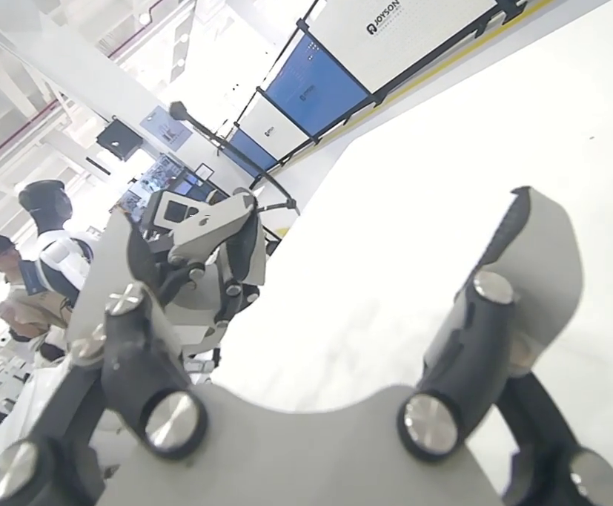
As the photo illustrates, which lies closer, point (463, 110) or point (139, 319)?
point (139, 319)

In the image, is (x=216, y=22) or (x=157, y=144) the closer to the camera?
(x=157, y=144)

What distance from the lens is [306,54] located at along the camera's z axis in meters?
2.818

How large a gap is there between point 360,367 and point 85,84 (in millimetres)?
4807

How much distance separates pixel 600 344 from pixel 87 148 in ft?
20.259

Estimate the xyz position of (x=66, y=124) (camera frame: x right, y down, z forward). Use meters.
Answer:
(-3.720, -2.030, 4.961)

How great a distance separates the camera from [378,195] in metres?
0.488

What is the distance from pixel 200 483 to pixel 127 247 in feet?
0.207

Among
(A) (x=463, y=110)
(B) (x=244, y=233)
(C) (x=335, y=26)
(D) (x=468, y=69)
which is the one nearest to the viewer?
(B) (x=244, y=233)

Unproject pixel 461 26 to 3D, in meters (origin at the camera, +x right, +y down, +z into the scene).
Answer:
(1.032, -1.493, 1.946)

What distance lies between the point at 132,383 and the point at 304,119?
3806 millimetres

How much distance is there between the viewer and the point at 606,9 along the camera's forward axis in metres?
0.299

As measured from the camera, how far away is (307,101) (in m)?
3.287

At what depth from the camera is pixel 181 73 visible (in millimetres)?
5526

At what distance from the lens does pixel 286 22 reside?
5264 mm

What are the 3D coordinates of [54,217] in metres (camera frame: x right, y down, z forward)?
(-1.179, -0.184, 1.578)

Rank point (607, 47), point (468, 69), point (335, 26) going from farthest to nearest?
1. point (335, 26)
2. point (468, 69)
3. point (607, 47)

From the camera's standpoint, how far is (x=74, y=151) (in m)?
5.008

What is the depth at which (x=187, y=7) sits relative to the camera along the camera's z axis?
5.109 meters

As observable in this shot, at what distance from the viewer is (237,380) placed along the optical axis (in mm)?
502

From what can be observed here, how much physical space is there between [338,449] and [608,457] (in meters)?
0.166

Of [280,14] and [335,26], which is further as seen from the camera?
[280,14]

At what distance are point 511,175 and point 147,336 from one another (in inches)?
12.71
